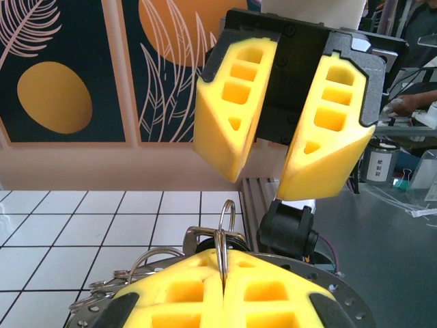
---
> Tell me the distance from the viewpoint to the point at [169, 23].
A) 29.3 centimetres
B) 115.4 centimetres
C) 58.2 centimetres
C
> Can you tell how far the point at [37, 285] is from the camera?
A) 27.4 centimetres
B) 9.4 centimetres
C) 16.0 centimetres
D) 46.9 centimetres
D
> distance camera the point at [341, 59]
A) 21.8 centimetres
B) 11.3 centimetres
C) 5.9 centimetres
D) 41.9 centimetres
B
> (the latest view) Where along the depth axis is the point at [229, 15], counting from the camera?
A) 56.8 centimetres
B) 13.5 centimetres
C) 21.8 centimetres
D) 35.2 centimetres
B
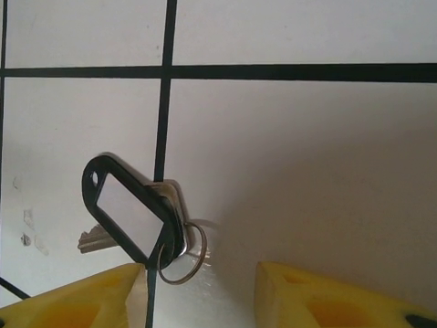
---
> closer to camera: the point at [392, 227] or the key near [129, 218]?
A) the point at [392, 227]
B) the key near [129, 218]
A
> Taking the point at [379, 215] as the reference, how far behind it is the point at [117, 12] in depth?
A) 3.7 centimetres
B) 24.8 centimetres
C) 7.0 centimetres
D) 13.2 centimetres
A
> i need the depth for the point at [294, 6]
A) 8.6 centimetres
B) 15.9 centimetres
A
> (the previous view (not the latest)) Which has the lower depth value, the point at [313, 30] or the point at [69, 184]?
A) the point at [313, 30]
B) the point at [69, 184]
A
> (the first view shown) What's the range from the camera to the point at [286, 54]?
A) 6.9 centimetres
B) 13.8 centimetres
B
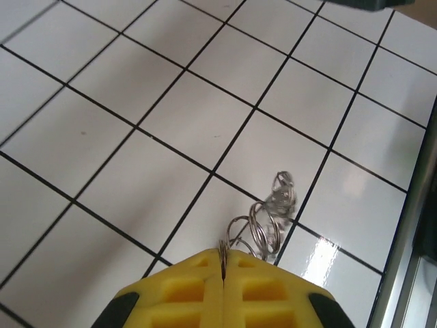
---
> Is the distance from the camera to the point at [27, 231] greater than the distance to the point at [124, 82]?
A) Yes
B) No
B
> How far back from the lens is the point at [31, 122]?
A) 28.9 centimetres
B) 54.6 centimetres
A
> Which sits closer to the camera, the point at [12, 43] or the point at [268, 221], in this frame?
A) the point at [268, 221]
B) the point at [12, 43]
A
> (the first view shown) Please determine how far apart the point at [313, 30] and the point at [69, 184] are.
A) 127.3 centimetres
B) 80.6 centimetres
B
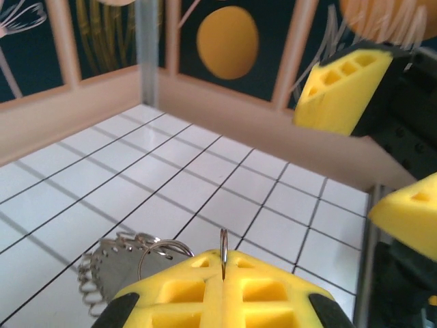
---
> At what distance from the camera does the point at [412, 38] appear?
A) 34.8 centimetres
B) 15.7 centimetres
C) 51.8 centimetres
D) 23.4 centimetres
C
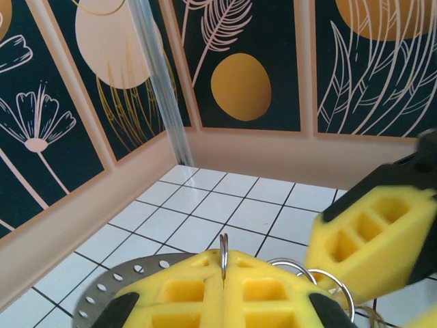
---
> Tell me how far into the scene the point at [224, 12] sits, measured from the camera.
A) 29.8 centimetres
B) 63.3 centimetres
B
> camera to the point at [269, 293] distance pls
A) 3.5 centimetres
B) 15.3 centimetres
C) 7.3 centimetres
C
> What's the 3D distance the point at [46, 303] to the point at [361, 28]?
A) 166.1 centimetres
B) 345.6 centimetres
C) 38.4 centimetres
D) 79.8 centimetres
D
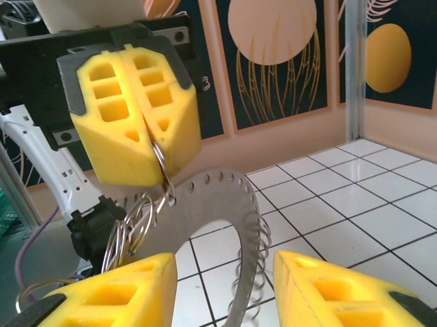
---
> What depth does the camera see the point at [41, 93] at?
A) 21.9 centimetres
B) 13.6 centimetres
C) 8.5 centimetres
B
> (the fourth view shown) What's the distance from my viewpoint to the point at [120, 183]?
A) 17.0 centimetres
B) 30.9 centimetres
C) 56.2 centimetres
C
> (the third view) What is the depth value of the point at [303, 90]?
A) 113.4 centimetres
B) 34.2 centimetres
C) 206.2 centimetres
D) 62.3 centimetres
B
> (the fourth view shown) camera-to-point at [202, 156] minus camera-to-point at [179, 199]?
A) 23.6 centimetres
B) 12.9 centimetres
B
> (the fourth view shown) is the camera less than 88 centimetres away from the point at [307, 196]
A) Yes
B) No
A
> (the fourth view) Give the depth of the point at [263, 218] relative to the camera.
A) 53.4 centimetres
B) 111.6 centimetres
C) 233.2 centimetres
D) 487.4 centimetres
A
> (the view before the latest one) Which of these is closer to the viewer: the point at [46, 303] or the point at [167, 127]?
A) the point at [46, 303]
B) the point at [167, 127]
A
